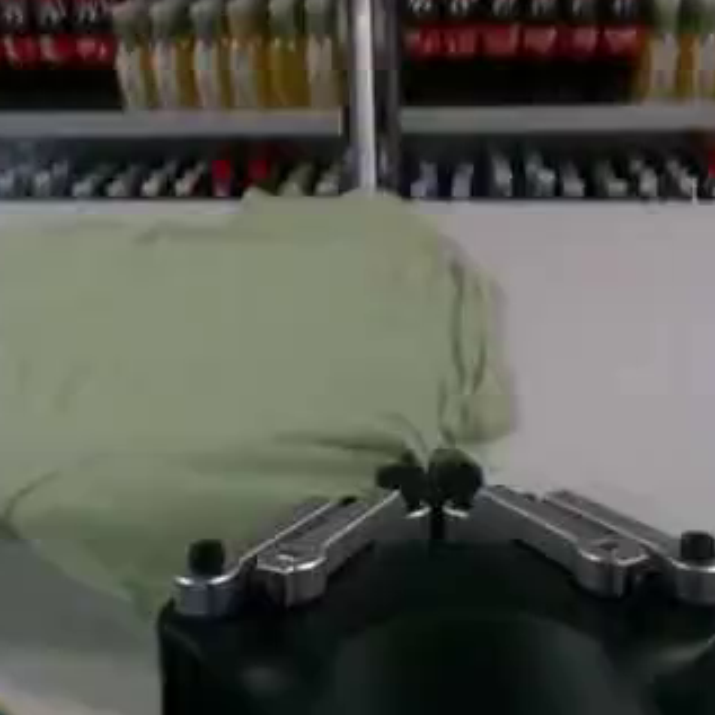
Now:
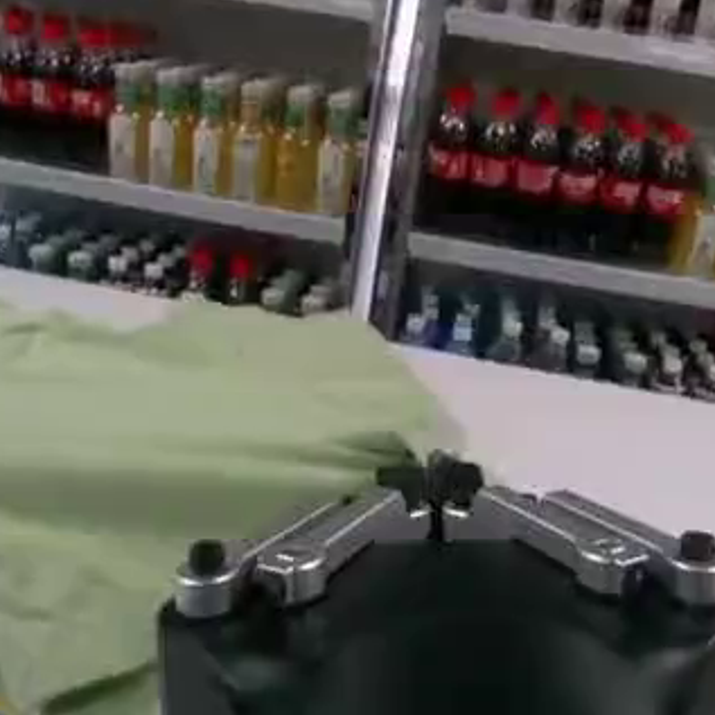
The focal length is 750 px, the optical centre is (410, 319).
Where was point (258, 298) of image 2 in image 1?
[279, 193]
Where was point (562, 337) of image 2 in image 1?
[548, 178]
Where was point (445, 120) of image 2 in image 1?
[413, 2]
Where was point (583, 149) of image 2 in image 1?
[541, 5]
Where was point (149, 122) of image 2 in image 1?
[151, 55]
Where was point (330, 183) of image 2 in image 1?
[321, 80]
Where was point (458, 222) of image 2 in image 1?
[440, 93]
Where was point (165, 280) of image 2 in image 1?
[196, 193]
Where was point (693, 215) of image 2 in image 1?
[647, 48]
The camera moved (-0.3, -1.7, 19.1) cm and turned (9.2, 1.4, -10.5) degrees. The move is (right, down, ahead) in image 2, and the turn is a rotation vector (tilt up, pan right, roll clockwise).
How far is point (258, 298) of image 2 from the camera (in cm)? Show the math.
Same point in image 1: (279, 193)
Lens distortion: small
Without the rotation = (279, 193) rotated by (-9.2, -1.4, 10.5) degrees = (276, 291)
Parallax in x = 276 - 258 = 18 px
Pixels from centre = 276 - 410 = -134 px
Depth = (focal length * move right - pixels from centre * move ahead) / parallax = (750 * (-0.3) - (-134) * 19.1) / 18 = (-225 - (-2559.4)) / 18 = 2334.4 / 18 = 129.7 cm
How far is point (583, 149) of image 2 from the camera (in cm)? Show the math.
Same point in image 1: (541, 5)
Lens distortion: small
Without the rotation = (541, 5) rotated by (-9.2, -1.4, 10.5) degrees = (558, 165)
Parallax in x = 558 - 583 = -25 px
Pixels from centre = 558 - 410 = 148 px
Depth = (focal length * move right - pixels from centre * move ahead) / parallax = (750 * (-0.3) - 148 * 19.1) / (-25) = (-225 - 2826.8) / (-25) = -3051.8 / (-25) = 122.1 cm
